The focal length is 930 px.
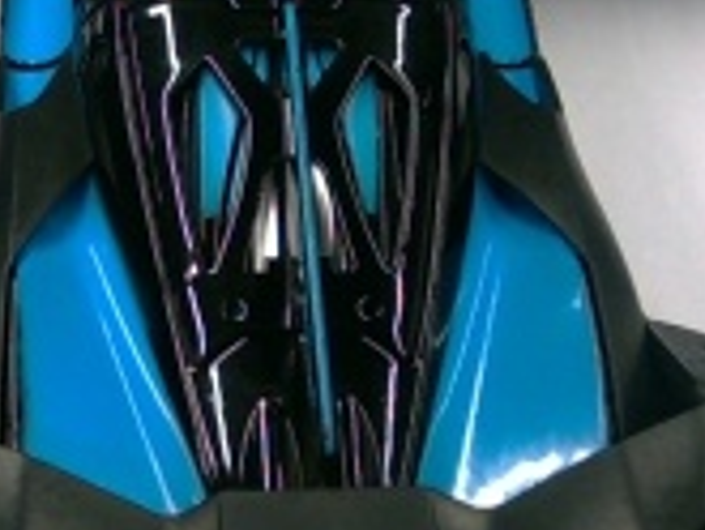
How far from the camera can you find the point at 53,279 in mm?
77

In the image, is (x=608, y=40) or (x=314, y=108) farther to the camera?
(x=608, y=40)

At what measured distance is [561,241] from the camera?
87mm

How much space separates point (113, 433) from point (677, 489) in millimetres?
43

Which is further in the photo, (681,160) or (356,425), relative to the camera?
(681,160)

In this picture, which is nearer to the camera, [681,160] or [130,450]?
[130,450]

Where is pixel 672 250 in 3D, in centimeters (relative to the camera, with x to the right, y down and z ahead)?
(4.1, -0.2, 12.9)

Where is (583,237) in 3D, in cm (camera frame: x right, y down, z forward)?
(2.0, -0.2, 8.8)

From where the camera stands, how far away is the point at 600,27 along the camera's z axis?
0.146 m

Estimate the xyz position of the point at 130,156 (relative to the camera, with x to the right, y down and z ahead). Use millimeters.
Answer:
(-20, -10, 82)

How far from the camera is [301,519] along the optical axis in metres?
0.065

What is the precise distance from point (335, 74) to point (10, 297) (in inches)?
1.44

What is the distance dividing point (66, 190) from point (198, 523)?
3.3 centimetres

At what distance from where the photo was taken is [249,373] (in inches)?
3.00

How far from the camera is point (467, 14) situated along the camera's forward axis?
97 mm

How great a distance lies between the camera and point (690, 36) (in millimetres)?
148

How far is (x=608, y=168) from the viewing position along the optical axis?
0.439 feet

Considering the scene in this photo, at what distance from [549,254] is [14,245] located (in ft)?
0.154

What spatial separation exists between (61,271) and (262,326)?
0.059 ft

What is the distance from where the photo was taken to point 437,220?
0.280 ft
